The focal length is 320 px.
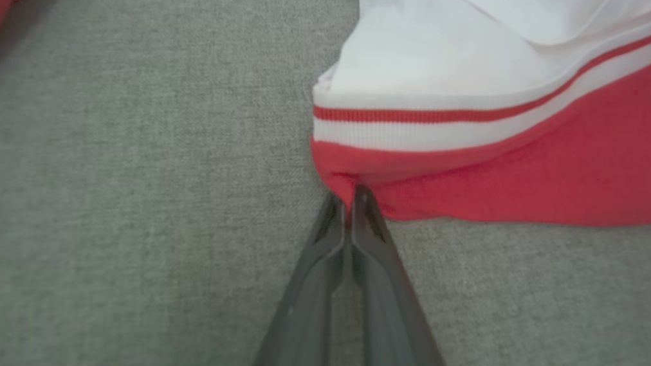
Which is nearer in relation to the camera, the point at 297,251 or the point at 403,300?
the point at 403,300

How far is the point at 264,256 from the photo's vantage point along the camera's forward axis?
0.09m

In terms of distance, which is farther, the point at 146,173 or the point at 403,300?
the point at 146,173

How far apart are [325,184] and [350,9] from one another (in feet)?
0.26

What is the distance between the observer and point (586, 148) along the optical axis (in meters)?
0.10

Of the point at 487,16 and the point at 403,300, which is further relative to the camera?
the point at 487,16

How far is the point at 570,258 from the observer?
3.67 inches

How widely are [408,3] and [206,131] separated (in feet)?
0.26

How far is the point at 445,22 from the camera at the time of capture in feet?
0.32

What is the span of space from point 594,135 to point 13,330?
0.613 feet

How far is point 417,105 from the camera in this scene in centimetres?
8.2

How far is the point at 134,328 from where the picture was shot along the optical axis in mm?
83

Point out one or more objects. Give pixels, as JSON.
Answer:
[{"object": "striped sleeve band", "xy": [479, 121]}]

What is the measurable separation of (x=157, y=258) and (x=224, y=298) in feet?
0.07

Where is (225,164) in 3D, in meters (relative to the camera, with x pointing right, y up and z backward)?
(-0.031, 0.006, -0.099)

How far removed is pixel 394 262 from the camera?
7.1 centimetres

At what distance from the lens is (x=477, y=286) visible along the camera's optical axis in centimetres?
9.0

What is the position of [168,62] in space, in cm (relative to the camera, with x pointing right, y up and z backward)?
(-5.6, 4.3, -11.3)
